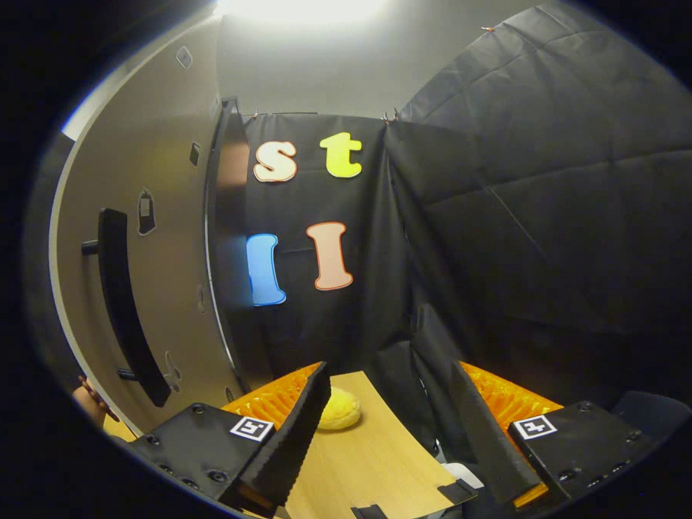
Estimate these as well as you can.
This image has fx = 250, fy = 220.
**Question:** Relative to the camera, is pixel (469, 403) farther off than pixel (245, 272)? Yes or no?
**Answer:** No

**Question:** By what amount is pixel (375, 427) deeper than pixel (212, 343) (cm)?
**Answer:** 14.9 cm

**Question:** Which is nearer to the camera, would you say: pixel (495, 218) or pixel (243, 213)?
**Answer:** Pixel (495, 218)

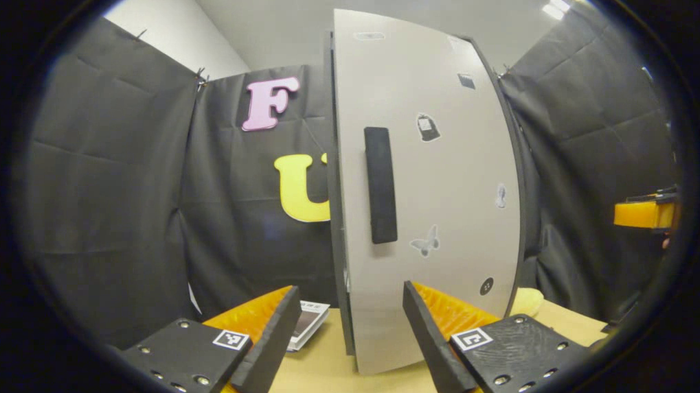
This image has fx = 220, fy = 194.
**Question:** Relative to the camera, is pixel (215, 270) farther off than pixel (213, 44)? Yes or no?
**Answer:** No

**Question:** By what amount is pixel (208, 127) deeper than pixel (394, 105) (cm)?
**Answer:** 54.7 cm

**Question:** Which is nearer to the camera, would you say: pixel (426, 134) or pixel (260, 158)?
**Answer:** Pixel (426, 134)

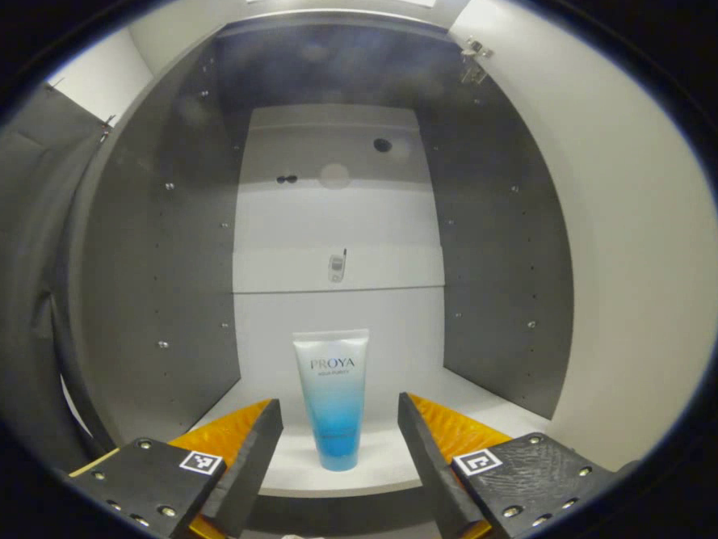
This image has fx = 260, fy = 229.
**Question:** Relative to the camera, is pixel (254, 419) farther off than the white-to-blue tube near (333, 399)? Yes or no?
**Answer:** No

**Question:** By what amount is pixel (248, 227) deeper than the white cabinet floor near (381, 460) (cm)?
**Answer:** 26.0 cm

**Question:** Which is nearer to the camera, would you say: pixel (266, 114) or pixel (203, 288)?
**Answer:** Pixel (203, 288)

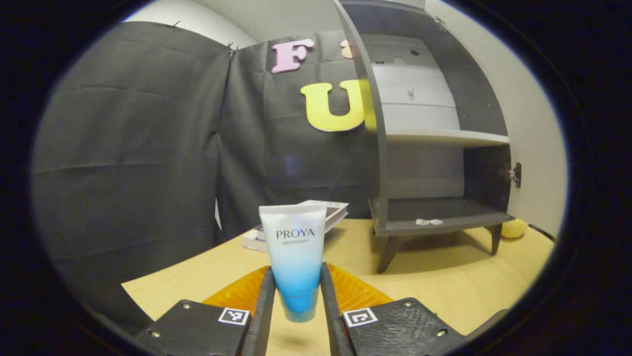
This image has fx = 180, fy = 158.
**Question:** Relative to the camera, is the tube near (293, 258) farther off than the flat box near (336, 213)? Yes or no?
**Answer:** No

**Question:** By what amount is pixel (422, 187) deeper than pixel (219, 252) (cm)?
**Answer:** 10.3 cm

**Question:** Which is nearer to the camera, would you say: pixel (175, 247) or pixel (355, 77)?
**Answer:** Pixel (175, 247)

